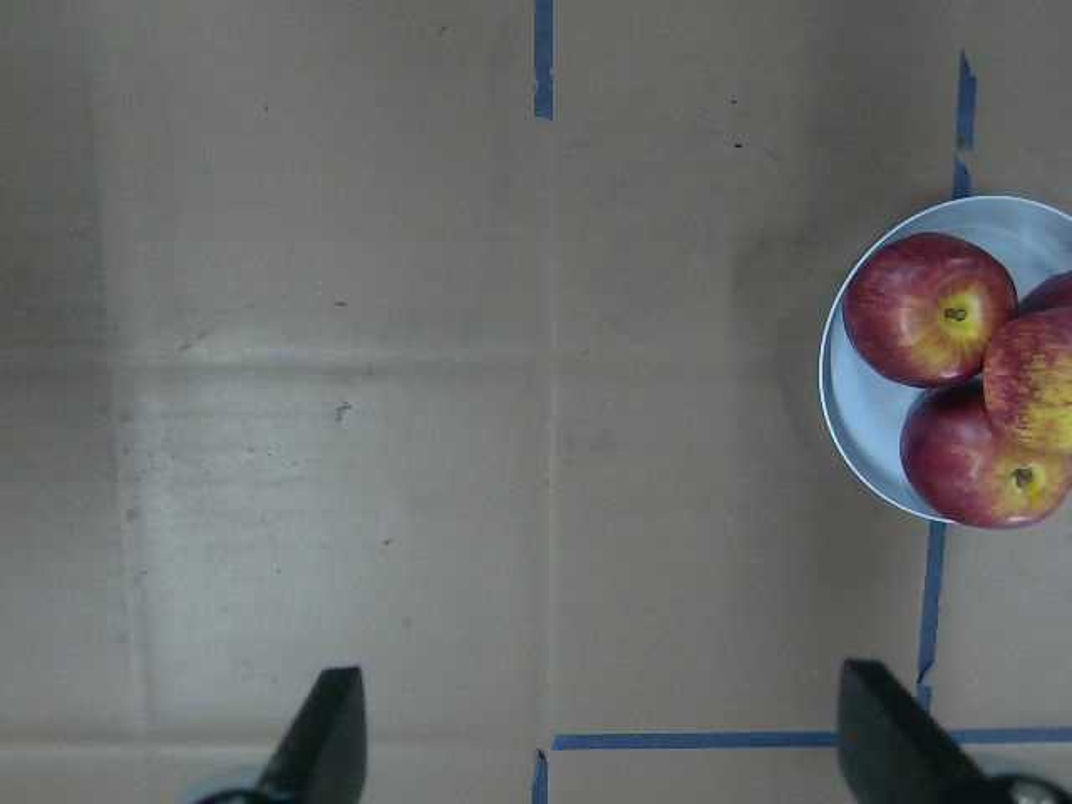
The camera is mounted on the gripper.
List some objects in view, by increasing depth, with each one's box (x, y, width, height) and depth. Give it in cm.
- red apple: [983, 307, 89, 145]; 35.5 cm
- red apple: [844, 233, 174, 154]; 37.1 cm
- red apple: [899, 382, 173, 146]; 39.4 cm
- white bowl: [819, 196, 253, 325]; 43.9 cm

